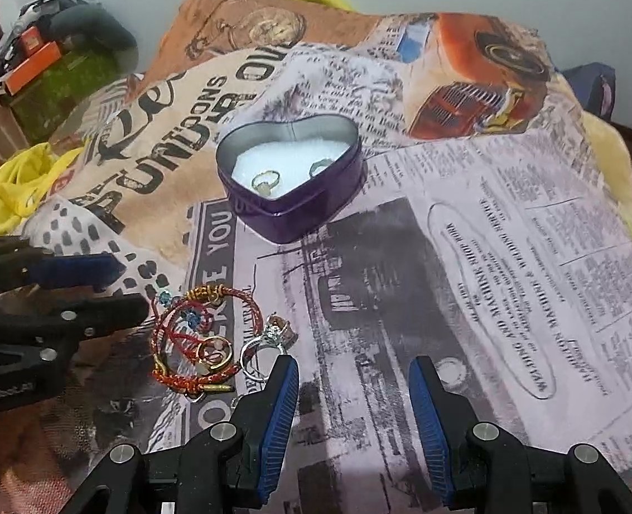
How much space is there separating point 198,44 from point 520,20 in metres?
1.217

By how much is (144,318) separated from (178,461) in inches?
4.76

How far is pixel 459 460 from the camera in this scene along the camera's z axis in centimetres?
6.4

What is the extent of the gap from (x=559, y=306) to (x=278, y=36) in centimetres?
55.9

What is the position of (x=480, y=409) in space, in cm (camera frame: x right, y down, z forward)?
(6.4, 6.0, 11.5)

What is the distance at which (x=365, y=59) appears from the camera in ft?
1.009

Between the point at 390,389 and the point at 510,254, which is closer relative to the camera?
the point at 390,389

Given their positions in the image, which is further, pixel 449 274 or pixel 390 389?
pixel 449 274

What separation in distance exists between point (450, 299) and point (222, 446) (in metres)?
0.127

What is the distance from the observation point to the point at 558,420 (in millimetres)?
104

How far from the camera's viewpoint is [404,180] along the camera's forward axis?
229 millimetres

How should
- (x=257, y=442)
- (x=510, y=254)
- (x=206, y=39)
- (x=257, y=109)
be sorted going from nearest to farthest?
(x=257, y=442), (x=510, y=254), (x=257, y=109), (x=206, y=39)

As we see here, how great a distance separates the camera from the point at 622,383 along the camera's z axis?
0.112m

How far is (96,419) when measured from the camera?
12.8 cm

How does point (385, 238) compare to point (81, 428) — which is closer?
point (81, 428)

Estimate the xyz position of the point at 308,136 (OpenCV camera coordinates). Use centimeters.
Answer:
(-0.7, -8.8, 24.2)

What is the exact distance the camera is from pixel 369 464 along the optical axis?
111mm

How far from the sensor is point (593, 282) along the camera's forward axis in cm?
15.4

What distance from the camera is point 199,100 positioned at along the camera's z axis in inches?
12.66

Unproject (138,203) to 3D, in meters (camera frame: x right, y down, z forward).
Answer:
(-0.130, -0.041, 0.226)

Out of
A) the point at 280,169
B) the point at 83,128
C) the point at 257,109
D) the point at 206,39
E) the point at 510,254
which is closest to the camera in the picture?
the point at 510,254

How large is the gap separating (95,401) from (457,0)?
58.11 inches

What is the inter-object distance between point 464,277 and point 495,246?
3.4 cm
